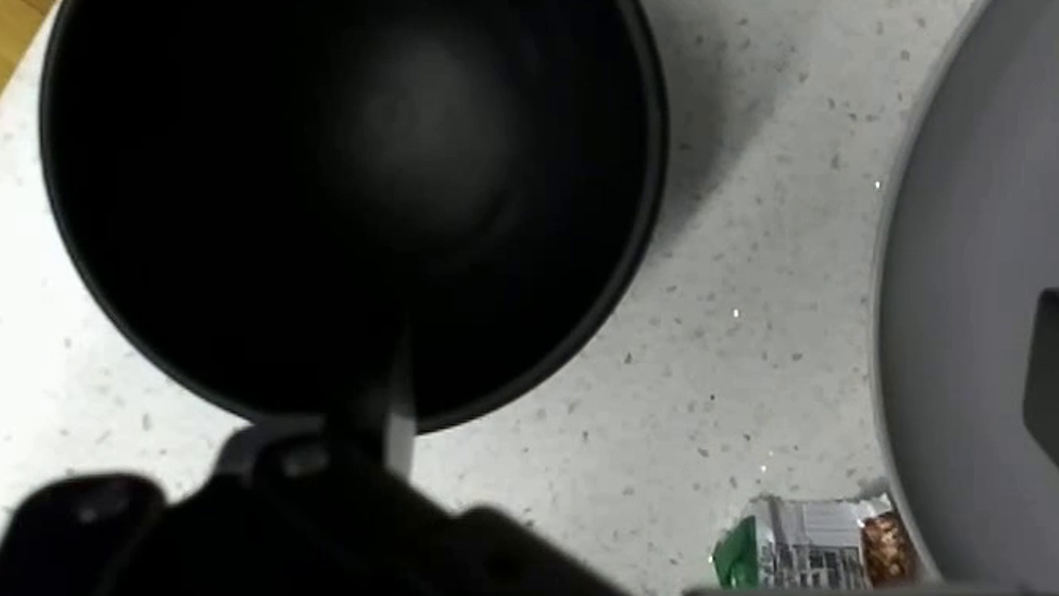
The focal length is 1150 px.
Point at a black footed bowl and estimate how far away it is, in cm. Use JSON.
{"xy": [416, 112], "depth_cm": 27.6}
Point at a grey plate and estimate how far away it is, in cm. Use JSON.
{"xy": [999, 128], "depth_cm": 27.8}
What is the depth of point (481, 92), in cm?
27.4
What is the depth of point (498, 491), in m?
0.30
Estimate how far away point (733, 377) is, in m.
0.29
